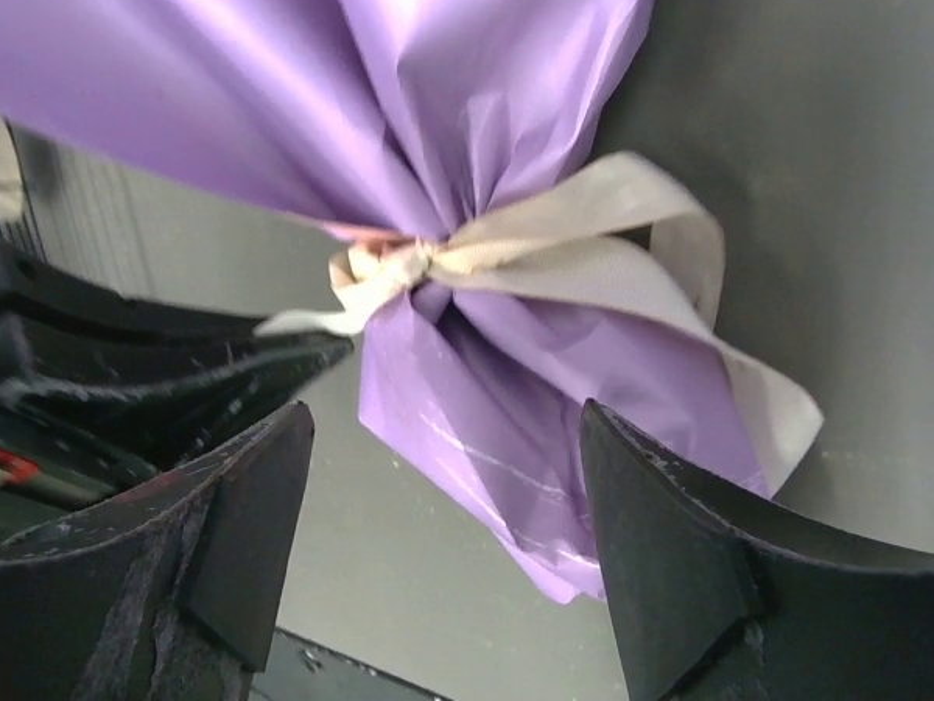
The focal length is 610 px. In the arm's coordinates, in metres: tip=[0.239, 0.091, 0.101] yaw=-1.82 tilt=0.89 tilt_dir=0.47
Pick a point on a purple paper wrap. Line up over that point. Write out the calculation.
Purple paper wrap: at (403, 92)
Spot straight below the gripper: (515, 384)
Offset right in the picture ≈ -0.018 m
Offset up in the picture ≈ 0.076 m
Picture right, in the arm's axes = (cos(yaw), sin(yaw)) = (cos(-1.82), sin(-1.82)) = (-0.247, -0.969)
Picture up, in the arm's axes = (-sin(yaw), cos(yaw)) = (0.969, -0.247)
Move = offset right · picture right + offset up · picture up = -0.018 · (-0.247, -0.969) + 0.076 · (0.969, -0.247) = (0.078, -0.001) m
New position = tip + move = (0.239, 0.091) + (0.078, -0.001) = (0.317, 0.090) m
Length of the move = √(0.078² + (-0.001)²) = 0.078 m
Lined up to begin with (within 0.02 m)? 0.078 ≥ 0.02, so no
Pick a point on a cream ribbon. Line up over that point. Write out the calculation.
Cream ribbon: at (548, 245)
Spot straight below the gripper: (515, 384)
Offset right in the picture ≈ 0.004 m
Offset up in the picture ≈ 0.038 m
Picture right, in the arm's axes = (cos(yaw), sin(yaw)) = (cos(-1.82), sin(-1.82)) = (-0.247, -0.969)
Picture up, in the arm's axes = (-sin(yaw), cos(yaw)) = (0.969, -0.247)
Move = offset right · picture right + offset up · picture up = 0.004 · (-0.247, -0.969) + 0.038 · (0.969, -0.247) = (0.036, -0.013) m
New position = tip + move = (0.239, 0.091) + (0.036, -0.013) = (0.275, 0.078) m
Length of the move = √(0.036² + (-0.013)²) = 0.038 m
Lined up to begin with (within 0.02 m)? 0.038 ≥ 0.02, so no
